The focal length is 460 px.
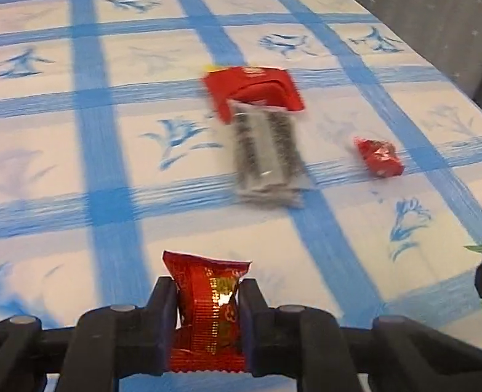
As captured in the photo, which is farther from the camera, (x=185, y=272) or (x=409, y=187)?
(x=409, y=187)

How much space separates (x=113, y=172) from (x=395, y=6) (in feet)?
3.196

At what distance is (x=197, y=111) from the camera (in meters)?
0.328

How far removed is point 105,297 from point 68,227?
5.1 centimetres

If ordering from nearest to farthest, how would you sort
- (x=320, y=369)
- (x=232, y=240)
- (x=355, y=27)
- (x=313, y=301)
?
(x=320, y=369) → (x=313, y=301) → (x=232, y=240) → (x=355, y=27)

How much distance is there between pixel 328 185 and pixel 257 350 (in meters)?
0.205

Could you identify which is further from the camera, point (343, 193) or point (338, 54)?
point (338, 54)

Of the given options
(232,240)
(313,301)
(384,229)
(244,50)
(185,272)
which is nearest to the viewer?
(185,272)

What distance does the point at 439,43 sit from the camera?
1.051 meters

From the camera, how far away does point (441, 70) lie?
1095 mm

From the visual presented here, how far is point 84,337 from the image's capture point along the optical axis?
3.34 inches

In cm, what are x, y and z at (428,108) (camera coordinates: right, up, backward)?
(16.5, 7.5, -37.6)

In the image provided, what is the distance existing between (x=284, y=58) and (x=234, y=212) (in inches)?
7.37

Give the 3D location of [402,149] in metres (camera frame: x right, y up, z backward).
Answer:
(0.122, 0.034, -0.330)

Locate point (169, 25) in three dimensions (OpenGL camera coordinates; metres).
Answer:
(-0.066, 0.161, -0.411)

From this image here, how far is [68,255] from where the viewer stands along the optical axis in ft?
0.747

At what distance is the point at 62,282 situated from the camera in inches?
8.50

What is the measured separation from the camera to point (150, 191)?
10.56 inches

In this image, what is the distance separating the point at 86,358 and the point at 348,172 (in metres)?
0.252

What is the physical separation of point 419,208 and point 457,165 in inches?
2.77

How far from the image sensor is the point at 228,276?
146 mm

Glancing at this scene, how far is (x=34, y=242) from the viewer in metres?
0.229

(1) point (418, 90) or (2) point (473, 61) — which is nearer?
(1) point (418, 90)
